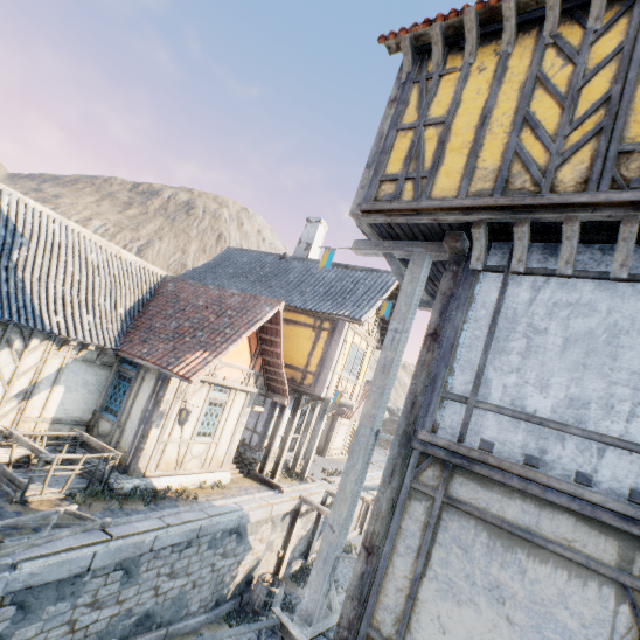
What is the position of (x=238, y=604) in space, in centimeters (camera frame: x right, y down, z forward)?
(-261, 918, 1156)

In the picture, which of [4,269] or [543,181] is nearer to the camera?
[543,181]

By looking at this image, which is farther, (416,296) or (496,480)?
(416,296)

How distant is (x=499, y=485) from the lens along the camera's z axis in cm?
415

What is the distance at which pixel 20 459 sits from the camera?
9112 millimetres

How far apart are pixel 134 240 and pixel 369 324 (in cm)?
7375

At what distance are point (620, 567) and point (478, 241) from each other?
381 cm

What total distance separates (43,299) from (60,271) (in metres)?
1.21

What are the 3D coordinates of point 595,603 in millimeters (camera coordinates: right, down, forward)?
(2600, 2682, 3394)

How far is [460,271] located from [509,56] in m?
3.00

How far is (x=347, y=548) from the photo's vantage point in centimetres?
1932

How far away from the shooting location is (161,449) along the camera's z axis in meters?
10.3

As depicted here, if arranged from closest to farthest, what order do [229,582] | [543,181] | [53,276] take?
1. [543,181]
2. [53,276]
3. [229,582]

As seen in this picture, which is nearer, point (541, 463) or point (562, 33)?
point (541, 463)

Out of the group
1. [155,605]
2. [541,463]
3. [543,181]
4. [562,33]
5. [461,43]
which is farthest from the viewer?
[155,605]

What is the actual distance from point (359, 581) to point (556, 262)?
15.8 ft

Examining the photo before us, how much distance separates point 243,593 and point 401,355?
11069mm

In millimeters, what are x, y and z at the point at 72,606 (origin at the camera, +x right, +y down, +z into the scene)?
(-4573, 5323, 6651)

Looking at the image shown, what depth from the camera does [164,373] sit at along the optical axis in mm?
9682

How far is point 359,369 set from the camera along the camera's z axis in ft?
54.5

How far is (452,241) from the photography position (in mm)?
5394

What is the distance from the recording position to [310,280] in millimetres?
16879

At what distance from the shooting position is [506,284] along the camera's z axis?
191 inches
